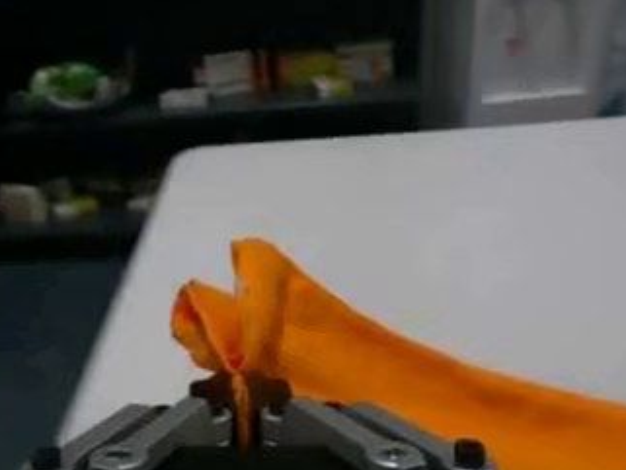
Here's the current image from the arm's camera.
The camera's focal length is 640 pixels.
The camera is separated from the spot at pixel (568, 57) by 63 in.
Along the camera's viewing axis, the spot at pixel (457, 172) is 22 in out.
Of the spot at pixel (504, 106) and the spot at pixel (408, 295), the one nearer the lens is the spot at pixel (408, 295).
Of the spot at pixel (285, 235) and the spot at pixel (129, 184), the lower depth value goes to the spot at pixel (285, 235).
